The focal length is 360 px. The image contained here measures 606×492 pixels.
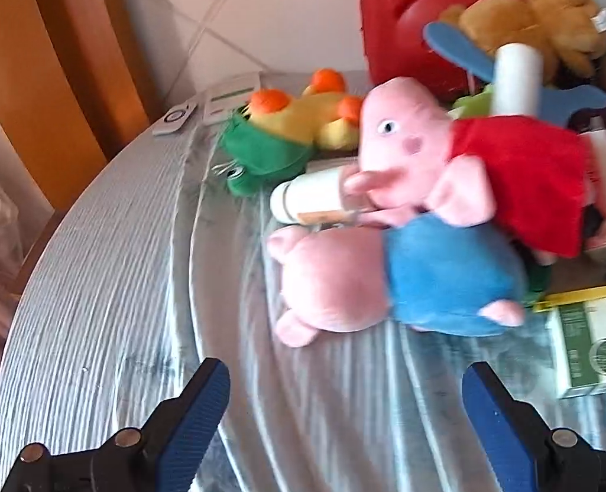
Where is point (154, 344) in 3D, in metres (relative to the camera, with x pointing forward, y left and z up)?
(0.324, 0.146, -0.093)

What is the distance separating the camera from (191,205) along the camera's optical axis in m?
0.438

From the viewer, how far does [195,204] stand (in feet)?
1.441

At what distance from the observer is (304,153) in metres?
0.403

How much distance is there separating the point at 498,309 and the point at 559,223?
0.074 metres

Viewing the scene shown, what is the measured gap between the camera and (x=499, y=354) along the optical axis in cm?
25.8

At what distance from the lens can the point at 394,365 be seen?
0.270 m

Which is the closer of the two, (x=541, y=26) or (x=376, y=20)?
(x=541, y=26)

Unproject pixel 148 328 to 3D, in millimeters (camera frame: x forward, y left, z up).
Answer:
(337, 158, -80)

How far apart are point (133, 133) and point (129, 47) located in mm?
186

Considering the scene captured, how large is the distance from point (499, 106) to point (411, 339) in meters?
0.229

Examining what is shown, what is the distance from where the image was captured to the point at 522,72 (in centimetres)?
26.1

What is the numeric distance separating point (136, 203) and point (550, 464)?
522mm

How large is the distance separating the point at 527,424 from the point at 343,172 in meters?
0.259

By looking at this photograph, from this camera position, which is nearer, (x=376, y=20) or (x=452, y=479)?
(x=452, y=479)

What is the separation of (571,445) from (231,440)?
25.0 centimetres

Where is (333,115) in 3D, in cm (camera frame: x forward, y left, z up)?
(39.5, -3.2, 14.9)

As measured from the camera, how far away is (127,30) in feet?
1.879

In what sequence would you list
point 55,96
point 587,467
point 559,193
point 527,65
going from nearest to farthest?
point 587,467 < point 559,193 < point 527,65 < point 55,96

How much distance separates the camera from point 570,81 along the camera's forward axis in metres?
0.306

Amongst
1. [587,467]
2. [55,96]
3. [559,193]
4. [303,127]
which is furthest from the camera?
[55,96]

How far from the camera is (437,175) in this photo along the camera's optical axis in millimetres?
243

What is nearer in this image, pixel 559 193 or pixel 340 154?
pixel 559 193
